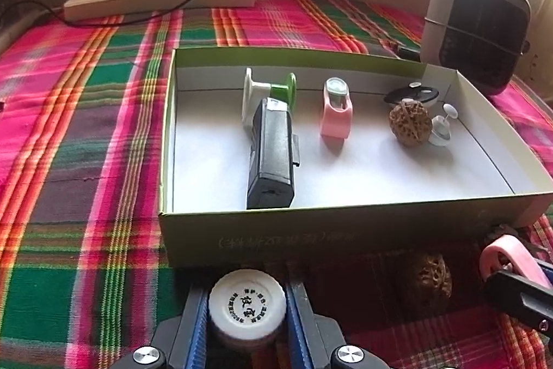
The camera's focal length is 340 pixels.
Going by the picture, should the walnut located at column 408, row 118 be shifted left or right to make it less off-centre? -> left
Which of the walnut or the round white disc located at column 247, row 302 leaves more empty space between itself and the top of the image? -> the round white disc
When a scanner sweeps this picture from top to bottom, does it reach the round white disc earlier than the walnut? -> no
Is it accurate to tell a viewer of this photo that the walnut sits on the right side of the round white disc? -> yes
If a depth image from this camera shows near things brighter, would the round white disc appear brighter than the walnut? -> yes
